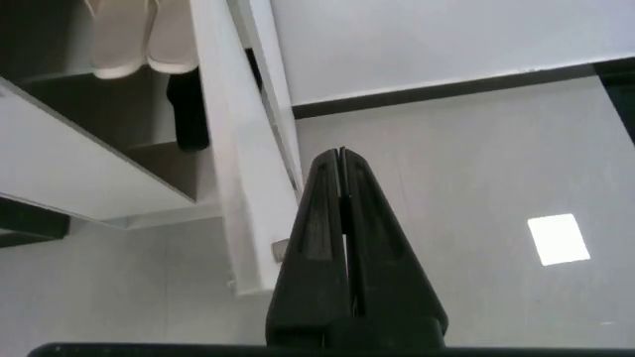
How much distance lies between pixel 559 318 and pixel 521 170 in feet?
1.38

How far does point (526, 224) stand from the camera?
931 mm

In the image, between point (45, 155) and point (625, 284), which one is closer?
point (45, 155)

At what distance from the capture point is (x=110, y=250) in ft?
3.23

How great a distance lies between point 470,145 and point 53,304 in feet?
4.42

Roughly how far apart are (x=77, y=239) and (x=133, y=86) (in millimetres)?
574

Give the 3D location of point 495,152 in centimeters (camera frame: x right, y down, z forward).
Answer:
(56.4, -7.6, 99.9)

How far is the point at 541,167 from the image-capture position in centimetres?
97.6

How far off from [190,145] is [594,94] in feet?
4.02

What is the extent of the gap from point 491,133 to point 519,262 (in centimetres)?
39.5

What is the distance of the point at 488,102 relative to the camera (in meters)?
1.04

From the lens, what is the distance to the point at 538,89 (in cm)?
104.0

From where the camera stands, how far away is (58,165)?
1.826 feet

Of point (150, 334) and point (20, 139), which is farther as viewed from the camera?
point (150, 334)

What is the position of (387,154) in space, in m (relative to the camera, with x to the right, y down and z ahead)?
(0.230, -0.071, 1.019)

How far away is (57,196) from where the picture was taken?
66.5 centimetres

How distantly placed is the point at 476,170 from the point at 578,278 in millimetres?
396

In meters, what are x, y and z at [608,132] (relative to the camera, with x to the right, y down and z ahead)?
(0.913, -0.137, 0.989)

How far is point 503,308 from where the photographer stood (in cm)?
86.9

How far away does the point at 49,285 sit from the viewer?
3.165 ft

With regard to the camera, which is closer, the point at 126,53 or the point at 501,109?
the point at 126,53
